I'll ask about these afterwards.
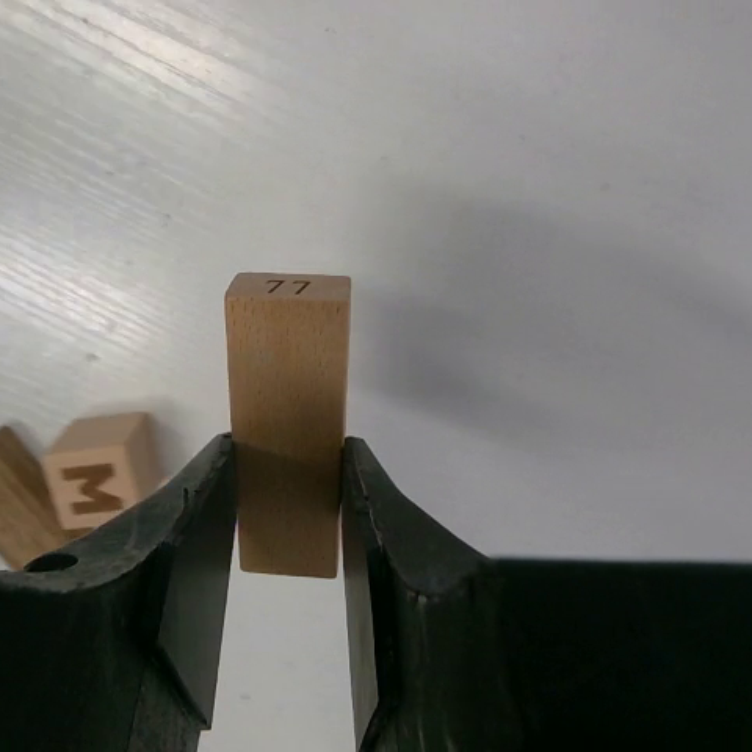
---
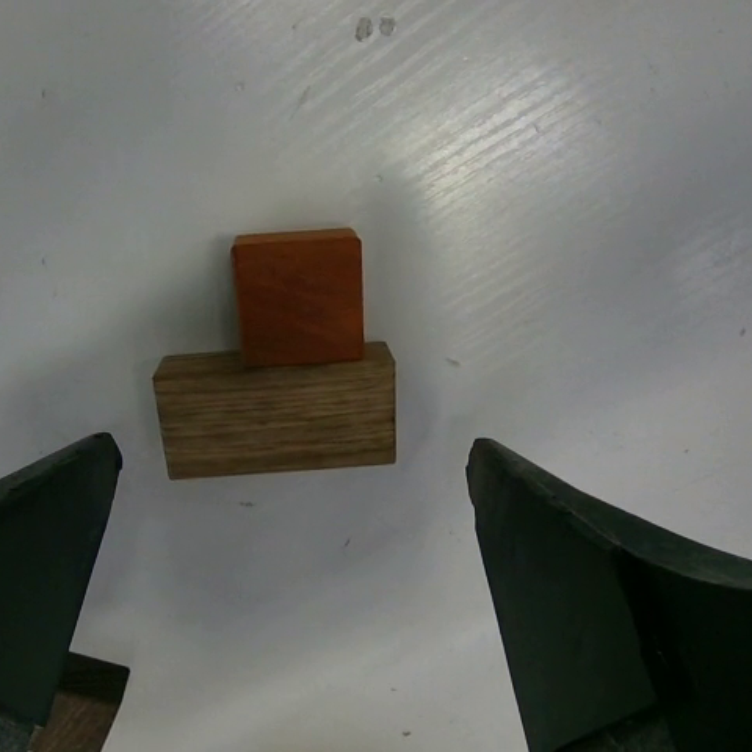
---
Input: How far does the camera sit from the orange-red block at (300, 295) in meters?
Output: ~0.144 m.
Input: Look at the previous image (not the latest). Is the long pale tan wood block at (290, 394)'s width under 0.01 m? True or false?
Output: False.
